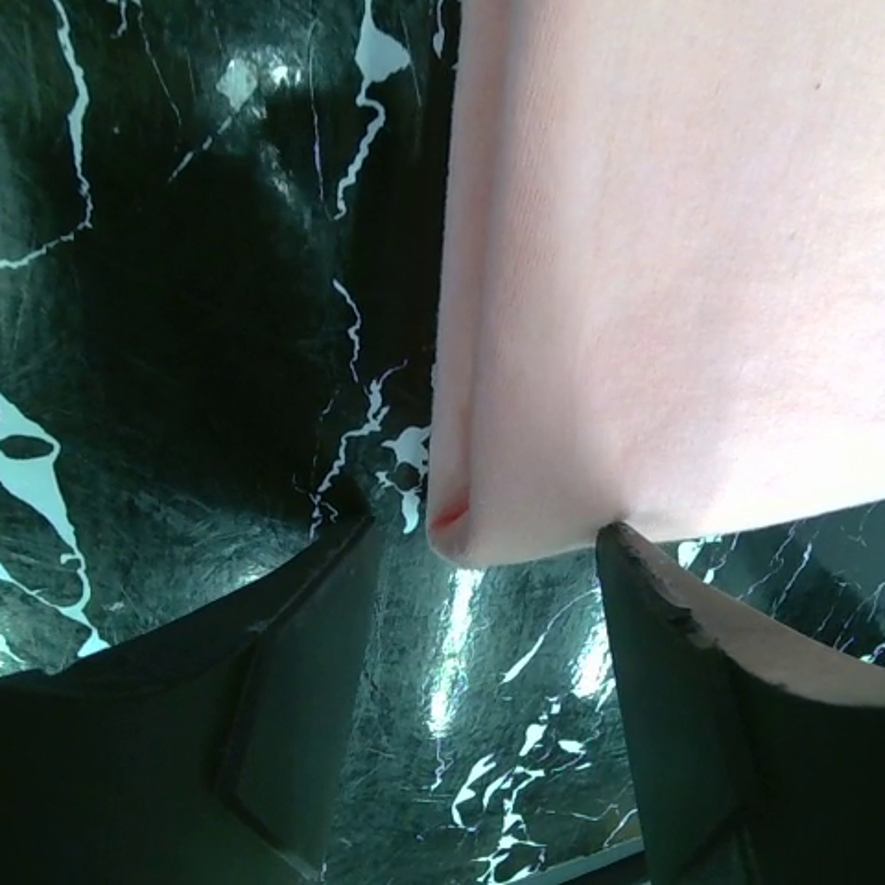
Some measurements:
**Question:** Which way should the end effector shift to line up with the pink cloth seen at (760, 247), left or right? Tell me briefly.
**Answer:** Right, I think.

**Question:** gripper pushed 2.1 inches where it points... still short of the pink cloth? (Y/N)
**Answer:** N

